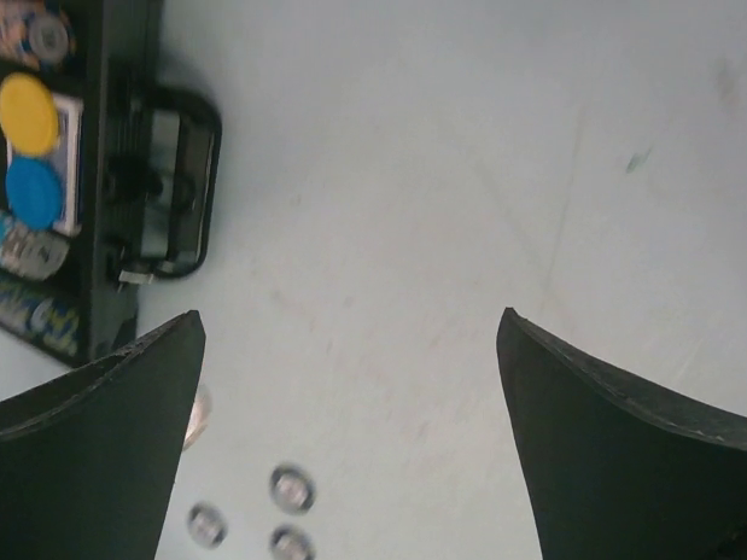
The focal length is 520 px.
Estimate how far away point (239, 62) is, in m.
0.34
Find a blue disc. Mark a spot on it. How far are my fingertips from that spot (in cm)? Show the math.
Where the fingertips would meet: pixel (348, 329), depth ≈ 14.9 cm
Blue disc: pixel (31, 180), depth ≈ 35.4 cm
Ahead = object depth - fingertip depth = 35.4 - 14.9 = 20.5 cm
Right of the fingertips ≈ -21.9 cm
Down from the fingertips ≈ -7.9 cm
Straight-line distance = √(ahead² + right² + down²) = √(20.5² + (-21.9)² + (-7.9)²) = 31.0 cm
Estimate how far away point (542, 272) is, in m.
0.29
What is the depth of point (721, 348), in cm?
26.3
